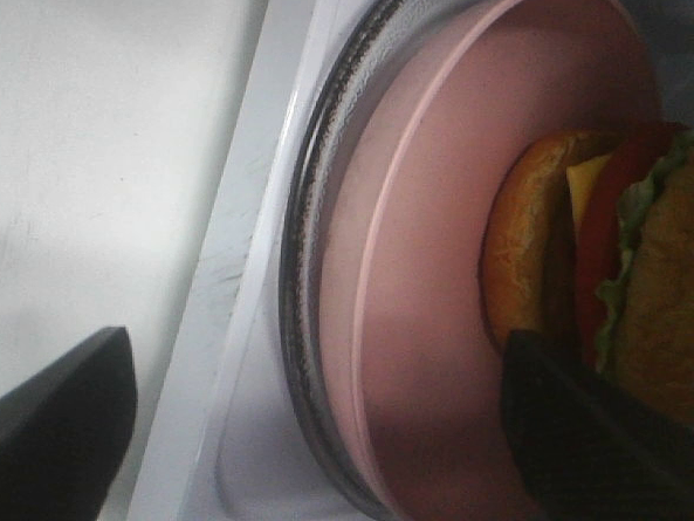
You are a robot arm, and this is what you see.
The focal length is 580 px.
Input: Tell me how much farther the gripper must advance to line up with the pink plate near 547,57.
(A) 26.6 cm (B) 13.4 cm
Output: B
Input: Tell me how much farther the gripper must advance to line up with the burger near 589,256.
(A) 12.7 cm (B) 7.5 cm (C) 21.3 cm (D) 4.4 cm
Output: B
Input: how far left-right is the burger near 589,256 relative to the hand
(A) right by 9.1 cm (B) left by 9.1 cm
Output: A
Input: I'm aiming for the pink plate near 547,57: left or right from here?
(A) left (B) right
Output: B
